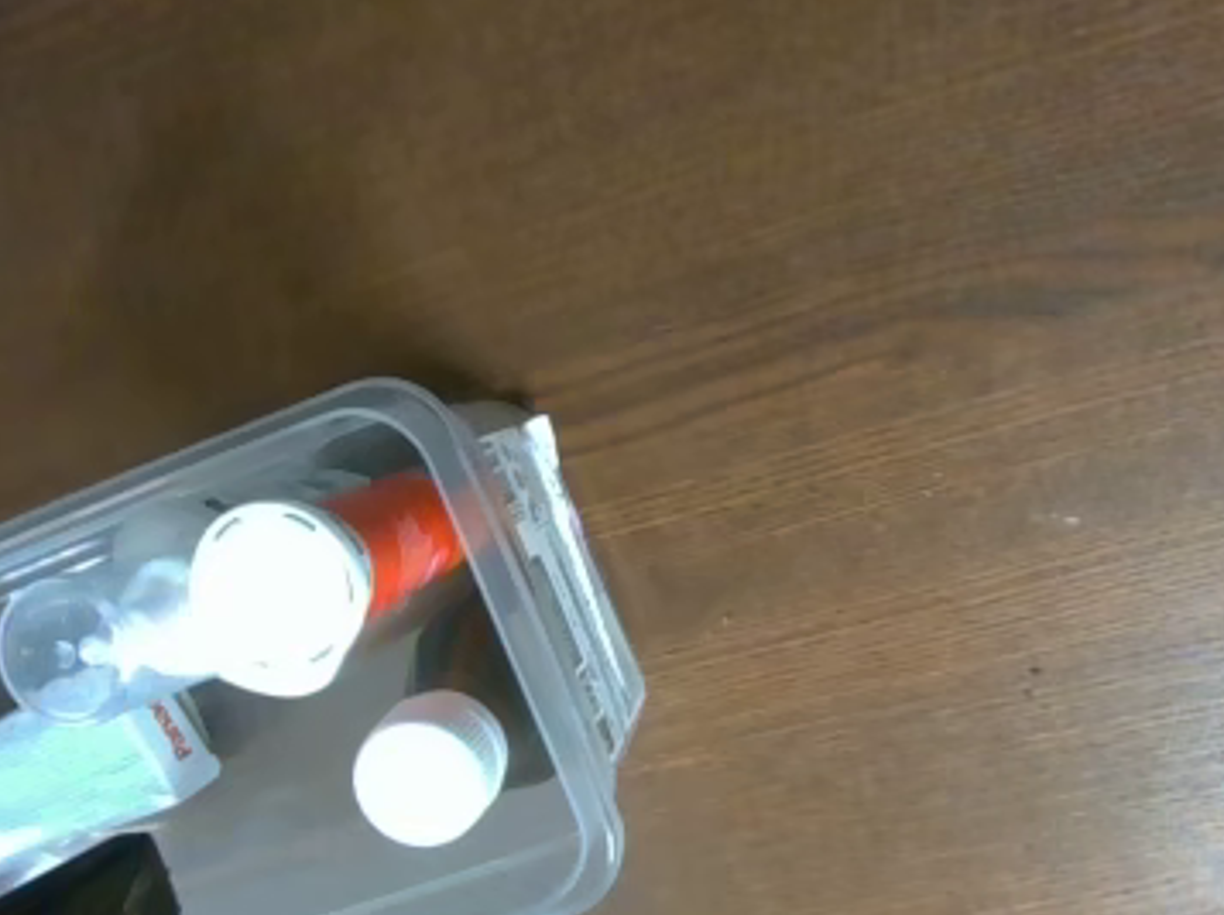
1 cm wide hole, the white cap @ <433, 752> pass or not No.
For this image, determine the depth of the white cap @ <433, 752>. Round it. 24 cm.
